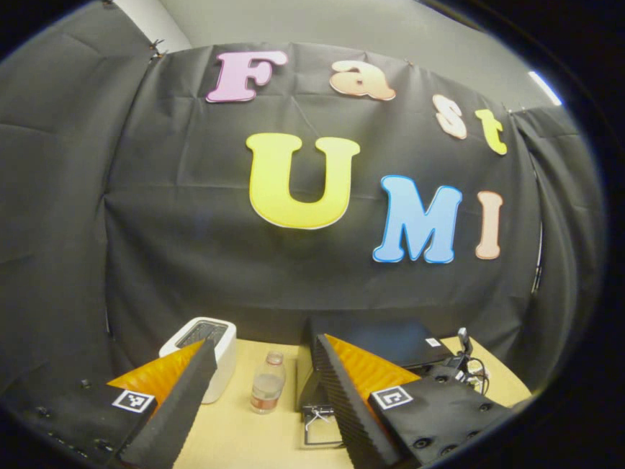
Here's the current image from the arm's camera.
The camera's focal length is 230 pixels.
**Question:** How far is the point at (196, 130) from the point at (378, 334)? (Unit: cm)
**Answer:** 87.5

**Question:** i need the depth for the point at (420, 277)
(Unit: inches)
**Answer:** 30.4

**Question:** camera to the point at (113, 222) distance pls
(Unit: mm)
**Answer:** 597

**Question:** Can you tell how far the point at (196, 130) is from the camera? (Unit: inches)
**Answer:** 24.3

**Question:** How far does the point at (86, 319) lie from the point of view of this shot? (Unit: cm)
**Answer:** 44.4

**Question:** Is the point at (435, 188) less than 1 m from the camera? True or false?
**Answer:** True.

